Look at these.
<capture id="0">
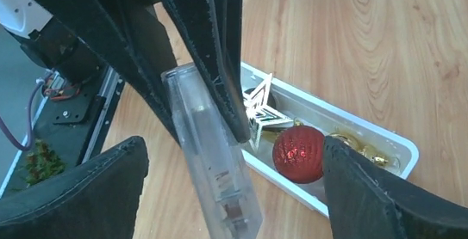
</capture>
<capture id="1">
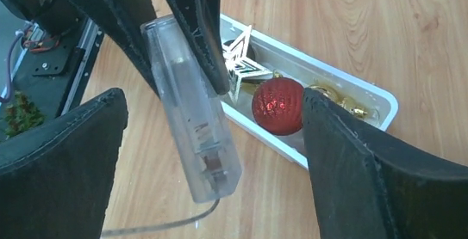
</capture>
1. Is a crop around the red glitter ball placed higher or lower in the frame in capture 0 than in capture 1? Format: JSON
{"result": "lower"}
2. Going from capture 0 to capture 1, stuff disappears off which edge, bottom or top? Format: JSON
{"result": "top"}
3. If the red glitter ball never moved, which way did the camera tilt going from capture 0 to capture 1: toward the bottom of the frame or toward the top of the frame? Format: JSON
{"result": "toward the bottom of the frame"}
